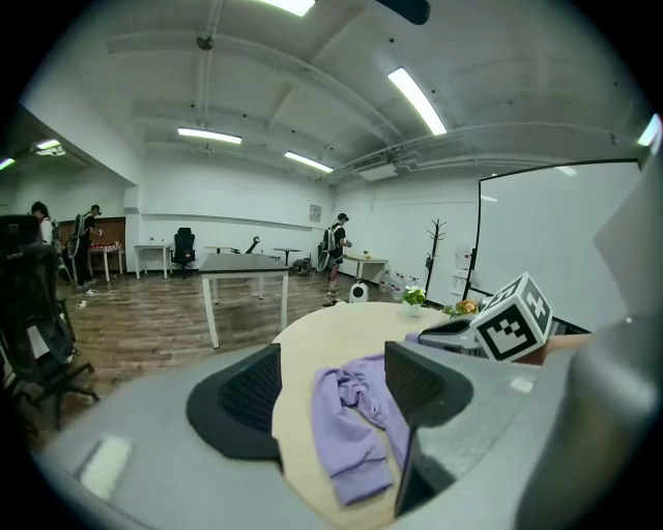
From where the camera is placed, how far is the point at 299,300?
8.510ft

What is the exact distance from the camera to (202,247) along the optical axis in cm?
329.3

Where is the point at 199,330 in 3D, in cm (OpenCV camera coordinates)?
(-144.8, 68.2, 131.1)

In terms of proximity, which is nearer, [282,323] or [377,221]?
[282,323]

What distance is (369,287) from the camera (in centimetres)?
383.1

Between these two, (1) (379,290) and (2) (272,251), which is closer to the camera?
(1) (379,290)

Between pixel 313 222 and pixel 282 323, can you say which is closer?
pixel 282 323

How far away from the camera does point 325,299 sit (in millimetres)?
2801

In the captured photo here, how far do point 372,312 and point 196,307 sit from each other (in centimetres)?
236.7

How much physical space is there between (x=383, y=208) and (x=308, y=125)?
2.599m

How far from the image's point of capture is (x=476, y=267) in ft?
3.216

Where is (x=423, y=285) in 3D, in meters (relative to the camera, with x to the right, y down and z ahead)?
(1.849, 0.364, 2.978)

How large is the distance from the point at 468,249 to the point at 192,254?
5.828 meters

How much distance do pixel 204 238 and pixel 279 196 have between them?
235.0 cm

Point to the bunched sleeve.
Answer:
[352, 424]

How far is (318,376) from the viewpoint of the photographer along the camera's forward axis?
0.267m

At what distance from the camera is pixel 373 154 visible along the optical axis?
105.94 inches

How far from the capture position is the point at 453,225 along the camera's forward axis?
8.118 ft
